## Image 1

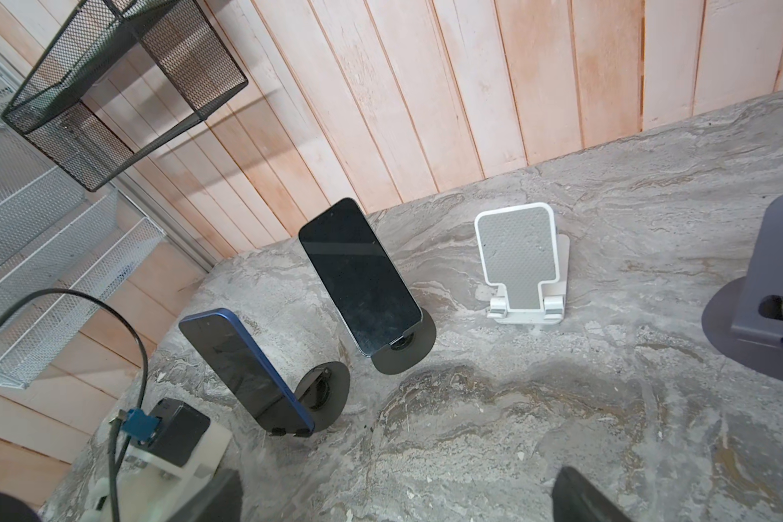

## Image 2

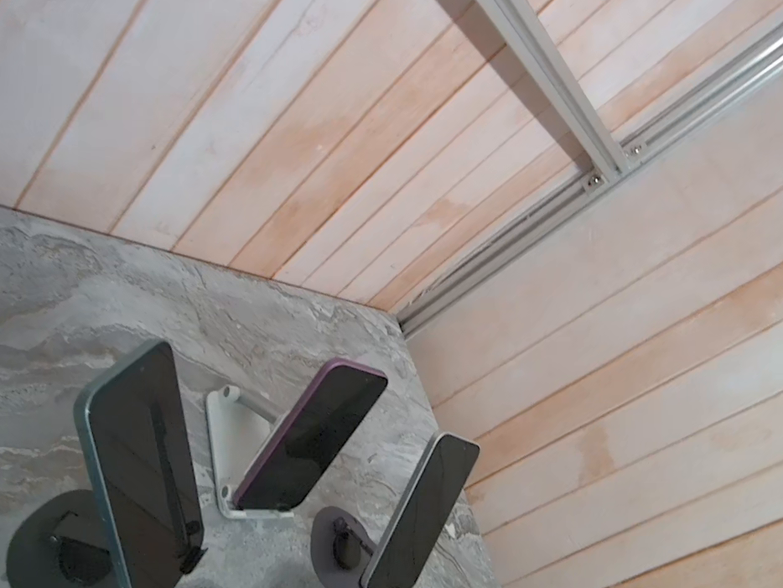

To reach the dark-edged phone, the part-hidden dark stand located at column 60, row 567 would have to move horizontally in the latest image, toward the right.
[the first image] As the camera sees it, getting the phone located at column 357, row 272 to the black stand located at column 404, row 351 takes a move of 48mm to the right, 81mm down and 39mm forward.
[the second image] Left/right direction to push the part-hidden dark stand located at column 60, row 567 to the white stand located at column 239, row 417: right.
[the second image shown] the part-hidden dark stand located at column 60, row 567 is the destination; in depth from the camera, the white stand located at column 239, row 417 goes closer
